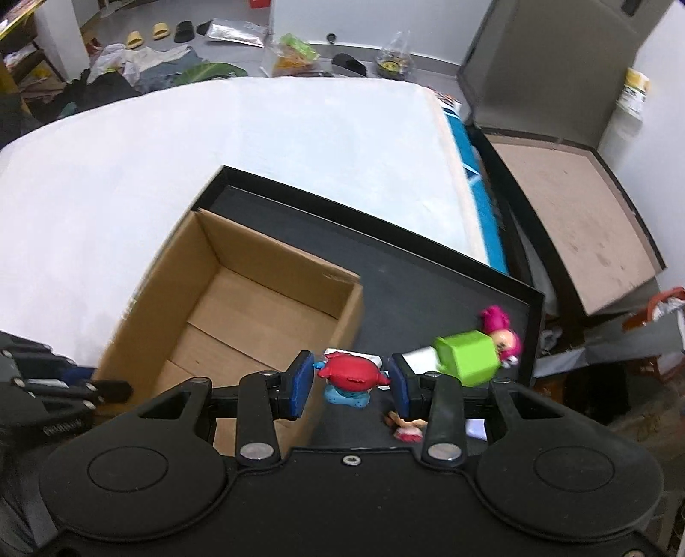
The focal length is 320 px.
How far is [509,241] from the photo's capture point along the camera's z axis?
0.46m

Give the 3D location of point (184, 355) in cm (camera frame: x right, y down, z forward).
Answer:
(-16.4, 7.1, 27.8)

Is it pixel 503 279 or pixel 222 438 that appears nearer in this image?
pixel 222 438

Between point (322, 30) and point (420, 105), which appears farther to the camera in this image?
point (322, 30)

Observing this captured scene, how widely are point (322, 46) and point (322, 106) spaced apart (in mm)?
1053

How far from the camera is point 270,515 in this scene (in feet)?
0.13

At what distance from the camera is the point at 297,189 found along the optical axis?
339 mm

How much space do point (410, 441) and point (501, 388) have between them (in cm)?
22.8

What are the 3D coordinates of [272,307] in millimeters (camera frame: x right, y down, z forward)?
(-77, 24, 307)

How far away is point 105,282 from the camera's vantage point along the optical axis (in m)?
0.30

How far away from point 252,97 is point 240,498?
53.1 cm

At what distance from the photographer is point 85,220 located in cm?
32.1

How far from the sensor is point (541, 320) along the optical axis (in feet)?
1.04

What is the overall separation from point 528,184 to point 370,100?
11.98 inches

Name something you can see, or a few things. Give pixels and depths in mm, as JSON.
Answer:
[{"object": "pink figurine", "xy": [503, 334], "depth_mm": 303}, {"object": "white mattress", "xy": [214, 154], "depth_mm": 383}, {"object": "red-dressed doll figurine", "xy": [349, 377], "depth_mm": 125}, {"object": "white plug", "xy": [422, 360], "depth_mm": 297}, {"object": "black tray", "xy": [411, 265], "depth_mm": 355}]

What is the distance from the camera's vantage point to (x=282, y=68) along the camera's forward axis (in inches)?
42.21

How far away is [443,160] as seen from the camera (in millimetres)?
422

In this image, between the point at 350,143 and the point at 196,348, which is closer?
the point at 196,348
